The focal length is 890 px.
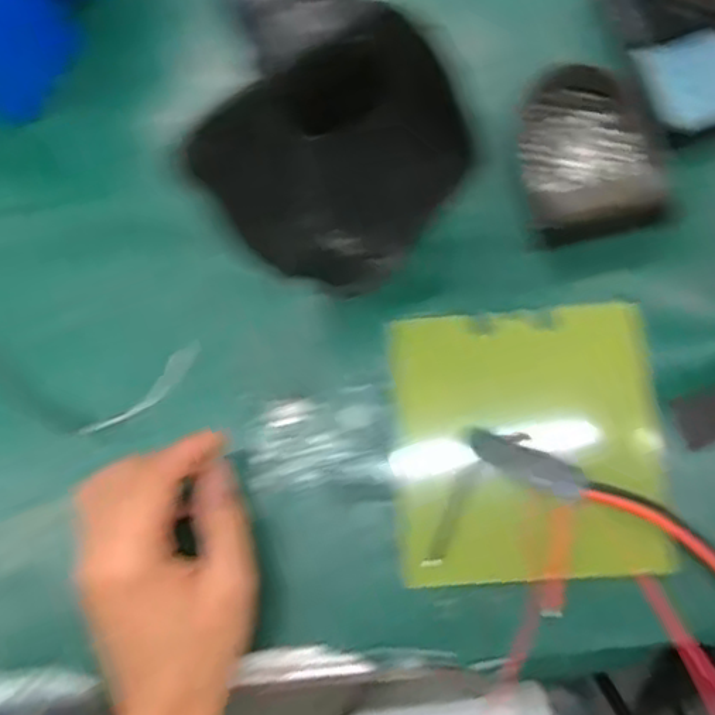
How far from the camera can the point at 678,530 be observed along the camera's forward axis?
0.449 metres

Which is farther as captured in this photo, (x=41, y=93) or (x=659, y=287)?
(x=41, y=93)

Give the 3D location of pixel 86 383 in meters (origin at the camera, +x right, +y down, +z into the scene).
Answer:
(-0.156, 0.014, 0.528)

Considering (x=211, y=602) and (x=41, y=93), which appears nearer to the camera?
(x=211, y=602)

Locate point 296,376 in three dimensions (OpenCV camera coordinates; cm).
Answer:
(-3.4, 1.0, 50.4)

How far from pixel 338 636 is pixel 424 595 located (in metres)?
0.051

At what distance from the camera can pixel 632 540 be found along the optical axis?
0.453m

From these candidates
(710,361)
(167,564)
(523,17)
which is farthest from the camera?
(523,17)

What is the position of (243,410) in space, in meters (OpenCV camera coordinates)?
(-0.063, 0.028, 0.505)

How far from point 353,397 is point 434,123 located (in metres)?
0.157

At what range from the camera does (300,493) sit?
492 mm

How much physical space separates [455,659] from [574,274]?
236mm

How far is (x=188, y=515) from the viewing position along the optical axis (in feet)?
1.468

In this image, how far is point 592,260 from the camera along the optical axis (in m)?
0.544

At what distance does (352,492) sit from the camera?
487 millimetres

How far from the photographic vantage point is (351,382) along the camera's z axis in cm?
49.6

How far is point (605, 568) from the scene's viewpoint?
45.2 centimetres

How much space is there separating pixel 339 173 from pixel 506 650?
0.261m

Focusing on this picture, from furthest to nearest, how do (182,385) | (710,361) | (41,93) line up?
(41,93), (182,385), (710,361)

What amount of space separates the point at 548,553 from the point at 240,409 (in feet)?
0.601

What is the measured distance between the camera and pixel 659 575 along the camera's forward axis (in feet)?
1.476

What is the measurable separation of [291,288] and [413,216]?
0.085 meters

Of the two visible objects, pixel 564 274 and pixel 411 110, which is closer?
pixel 411 110
